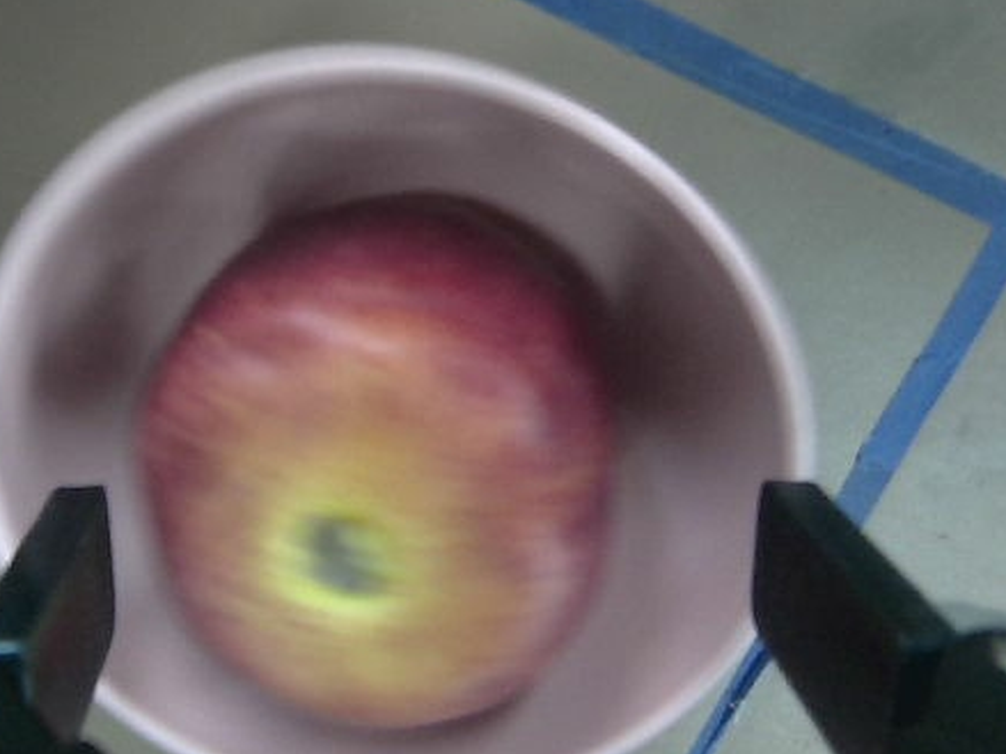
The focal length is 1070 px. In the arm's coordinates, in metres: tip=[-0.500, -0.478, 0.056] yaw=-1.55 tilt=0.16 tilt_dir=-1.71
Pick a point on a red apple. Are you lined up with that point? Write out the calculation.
Red apple: pixel (374, 422)
Where the gripper would land: (421, 502)
Gap right in the image ≈ -0.007 m
Gap up in the image ≈ 0.013 m
Image right, in the arm's axes = (cos(yaw), sin(yaw)) = (cos(-1.55), sin(-1.55)) = (0.021, -1.000)
Image up, in the arm's axes = (-sin(yaw), cos(yaw)) = (1.000, 0.021)
Move = gap right * image right + gap up * image up = -0.007 * (0.021, -1.000) + 0.013 * (1.000, 0.021) = (0.013, 0.007) m
New position = tip + move = (-0.500, -0.478) + (0.013, 0.007) = (-0.487, -0.471) m
Length of the move = sqrt(0.013^2 + 0.007^2) = 0.015 m
Lined up (within 0.02 m)? 0.015 < 0.02, so yes
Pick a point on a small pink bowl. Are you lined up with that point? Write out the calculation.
Small pink bowl: pixel (257, 138)
Where the gripper would land: (421, 502)
Gap right in the image ≈ -0.021 m
Gap up in the image ≈ 0.051 m
Image right, in the arm's axes = (cos(yaw), sin(yaw)) = (cos(-1.55), sin(-1.55)) = (0.021, -1.000)
Image up, in the arm's axes = (-sin(yaw), cos(yaw)) = (1.000, 0.021)
Move = gap right * image right + gap up * image up = -0.021 * (0.021, -1.000) + 0.051 * (1.000, 0.021) = (0.051, 0.022) m
New position = tip + move = (-0.500, -0.478) + (0.051, 0.022) = (-0.449, -0.456) m
Length of the move = sqrt(0.051^2 + 0.022^2) = 0.056 m
Lined up (within 0.02 m)? 0.056 >= 0.02, so no
